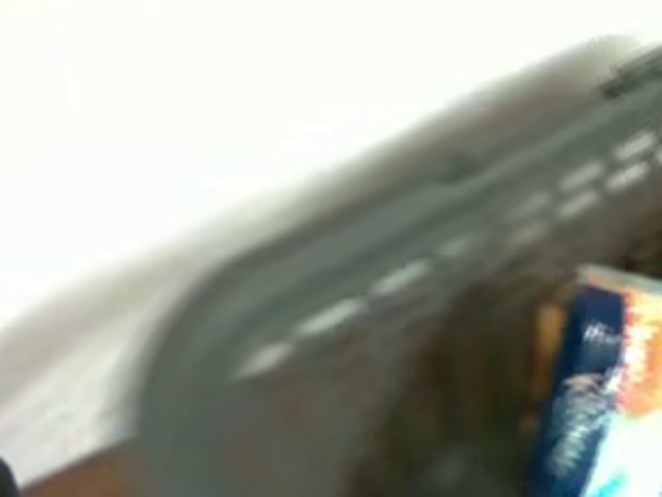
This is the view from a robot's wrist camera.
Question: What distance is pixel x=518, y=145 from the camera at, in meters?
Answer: Maybe 0.331 m.

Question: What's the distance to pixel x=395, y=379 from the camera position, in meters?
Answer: It's 0.405 m away.

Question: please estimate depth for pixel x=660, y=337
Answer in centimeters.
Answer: Maybe 34.0 cm.

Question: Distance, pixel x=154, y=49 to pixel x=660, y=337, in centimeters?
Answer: 27.2 cm

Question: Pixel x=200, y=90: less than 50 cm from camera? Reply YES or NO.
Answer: YES

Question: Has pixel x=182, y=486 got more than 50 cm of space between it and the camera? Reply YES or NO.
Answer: NO

